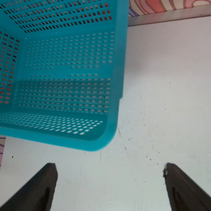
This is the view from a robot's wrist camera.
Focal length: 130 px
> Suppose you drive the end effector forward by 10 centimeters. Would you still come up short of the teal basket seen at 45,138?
No.
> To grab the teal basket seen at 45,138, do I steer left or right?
Left.
